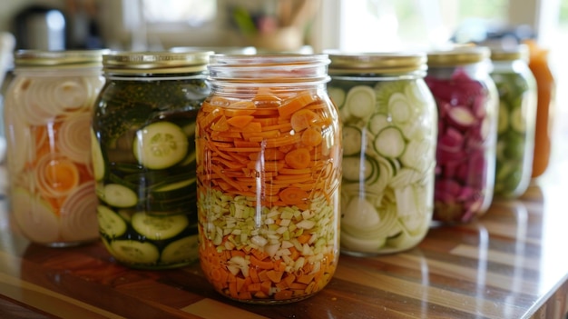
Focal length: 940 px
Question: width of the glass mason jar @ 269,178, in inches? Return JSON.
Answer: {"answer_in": 4.1}

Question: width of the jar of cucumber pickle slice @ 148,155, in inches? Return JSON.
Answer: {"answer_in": 3.1}

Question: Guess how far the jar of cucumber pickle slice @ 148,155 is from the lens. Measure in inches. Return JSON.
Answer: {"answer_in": 28.6}

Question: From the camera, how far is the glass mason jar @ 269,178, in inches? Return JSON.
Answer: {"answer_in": 26.4}

